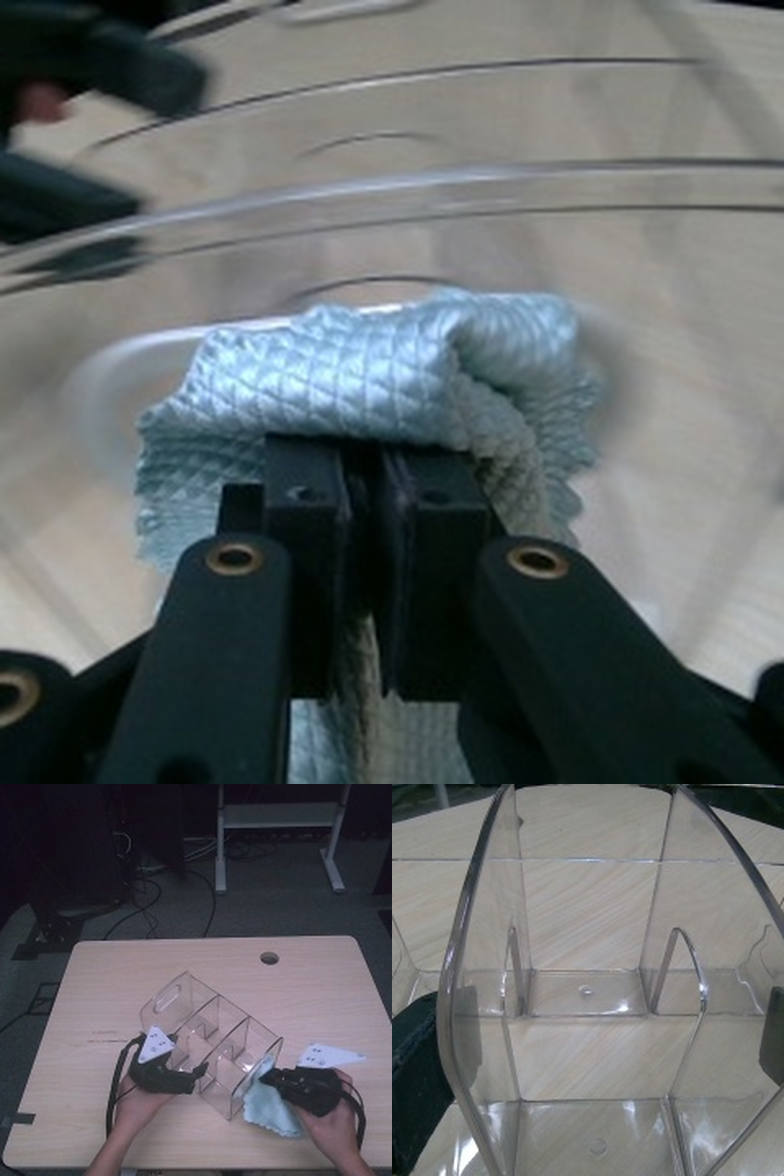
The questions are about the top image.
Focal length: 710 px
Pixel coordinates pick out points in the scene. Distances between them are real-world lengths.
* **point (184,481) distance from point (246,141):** 0.367 metres
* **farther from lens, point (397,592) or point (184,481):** point (184,481)
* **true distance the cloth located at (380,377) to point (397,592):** 0.025 metres
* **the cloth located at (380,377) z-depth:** 0.086 metres
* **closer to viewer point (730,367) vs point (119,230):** point (119,230)
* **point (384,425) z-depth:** 0.088 metres
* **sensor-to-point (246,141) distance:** 0.422 metres
